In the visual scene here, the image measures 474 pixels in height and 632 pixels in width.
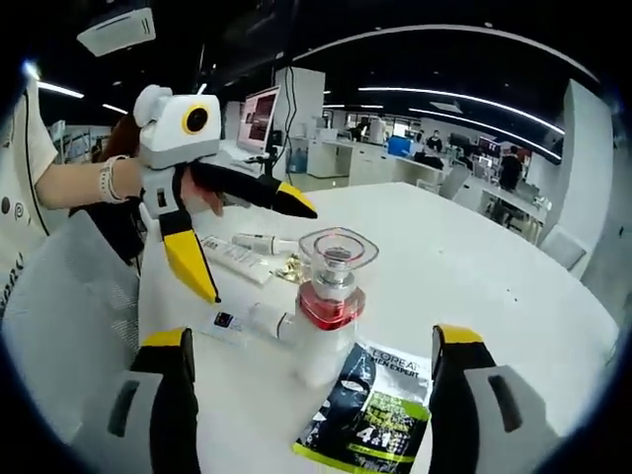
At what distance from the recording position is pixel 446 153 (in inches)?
152.76

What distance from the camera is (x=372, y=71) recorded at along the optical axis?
3.48 meters

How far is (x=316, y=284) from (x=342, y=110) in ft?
19.35

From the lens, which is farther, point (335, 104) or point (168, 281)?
point (335, 104)

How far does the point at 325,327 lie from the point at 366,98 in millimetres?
5995

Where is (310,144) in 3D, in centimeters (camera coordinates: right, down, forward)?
(-4.8, -169.2, 354.3)

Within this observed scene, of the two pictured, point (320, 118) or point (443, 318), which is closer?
point (443, 318)

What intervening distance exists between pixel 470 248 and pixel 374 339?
1.397 feet

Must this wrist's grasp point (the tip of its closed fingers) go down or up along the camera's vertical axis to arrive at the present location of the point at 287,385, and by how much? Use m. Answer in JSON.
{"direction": "down", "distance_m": 0.099}

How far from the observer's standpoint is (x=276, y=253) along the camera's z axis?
1.256ft

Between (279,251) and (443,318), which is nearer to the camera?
(443,318)

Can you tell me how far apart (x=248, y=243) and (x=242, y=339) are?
195 millimetres

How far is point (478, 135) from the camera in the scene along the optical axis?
11.514ft

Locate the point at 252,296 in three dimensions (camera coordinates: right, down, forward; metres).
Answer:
(-0.089, 0.087, 0.287)

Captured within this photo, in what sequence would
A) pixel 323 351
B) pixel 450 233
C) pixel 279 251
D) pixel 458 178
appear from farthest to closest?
pixel 458 178
pixel 450 233
pixel 279 251
pixel 323 351

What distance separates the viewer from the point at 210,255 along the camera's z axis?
34.3 cm

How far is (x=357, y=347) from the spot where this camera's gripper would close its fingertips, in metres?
0.13

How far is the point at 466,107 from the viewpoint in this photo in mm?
3307

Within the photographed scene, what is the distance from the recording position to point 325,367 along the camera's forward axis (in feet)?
0.49

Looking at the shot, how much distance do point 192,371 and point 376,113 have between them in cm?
600.7

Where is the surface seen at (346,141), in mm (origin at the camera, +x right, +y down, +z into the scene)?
(600, -1745, 3490)

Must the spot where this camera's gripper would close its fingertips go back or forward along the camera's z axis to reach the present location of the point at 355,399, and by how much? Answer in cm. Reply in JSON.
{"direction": "forward", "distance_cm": 3.3}

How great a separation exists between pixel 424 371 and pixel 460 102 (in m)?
5.81

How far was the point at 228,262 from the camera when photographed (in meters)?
0.33

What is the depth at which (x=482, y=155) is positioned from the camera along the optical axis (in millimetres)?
3235

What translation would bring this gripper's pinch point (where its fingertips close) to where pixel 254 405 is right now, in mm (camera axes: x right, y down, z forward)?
(-70, 112, 23)

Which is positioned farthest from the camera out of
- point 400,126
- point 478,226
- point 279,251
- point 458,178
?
point 400,126
